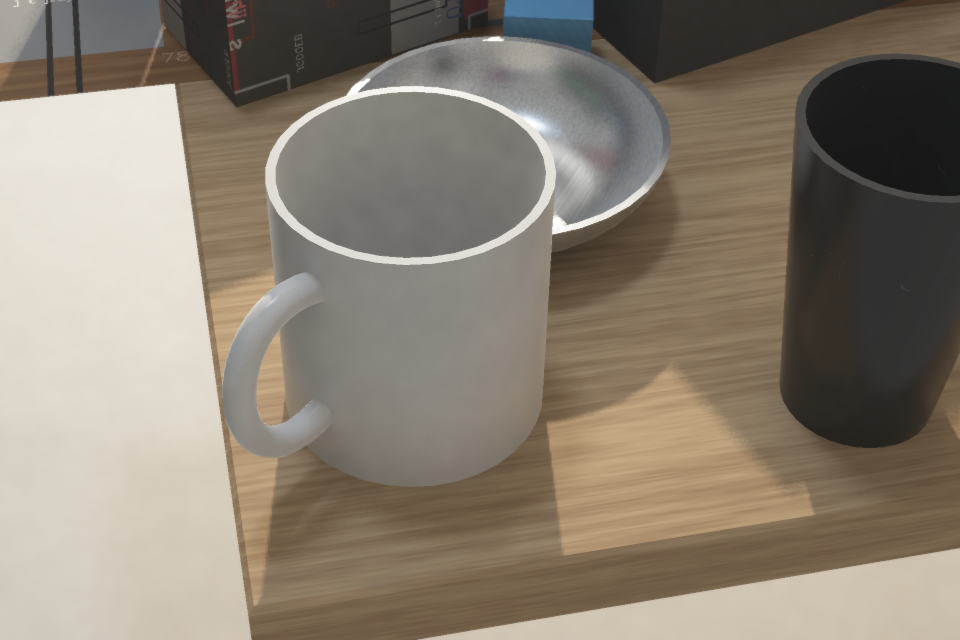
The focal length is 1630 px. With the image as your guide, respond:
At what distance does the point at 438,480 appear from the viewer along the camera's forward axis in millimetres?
520

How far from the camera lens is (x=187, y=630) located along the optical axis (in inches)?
48.40

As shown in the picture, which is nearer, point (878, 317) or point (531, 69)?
point (878, 317)

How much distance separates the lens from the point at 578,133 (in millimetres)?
647

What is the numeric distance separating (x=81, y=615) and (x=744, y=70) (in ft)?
2.49

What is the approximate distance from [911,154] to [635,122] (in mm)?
136

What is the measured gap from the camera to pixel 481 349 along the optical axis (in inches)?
19.18

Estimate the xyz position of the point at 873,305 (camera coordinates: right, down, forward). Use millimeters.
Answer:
(118, -4, 487)

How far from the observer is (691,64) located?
0.69 m

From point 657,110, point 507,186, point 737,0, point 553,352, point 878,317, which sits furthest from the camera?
point 737,0

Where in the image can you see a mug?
(396, 326)

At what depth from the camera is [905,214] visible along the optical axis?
45.7 cm

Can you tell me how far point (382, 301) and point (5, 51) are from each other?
310 millimetres

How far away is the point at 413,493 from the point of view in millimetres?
519

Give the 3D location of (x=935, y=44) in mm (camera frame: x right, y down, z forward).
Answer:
(200, -121, 714)

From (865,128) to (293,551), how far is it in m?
0.22

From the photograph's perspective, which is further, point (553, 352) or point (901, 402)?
point (553, 352)

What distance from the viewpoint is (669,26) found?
67.1 cm
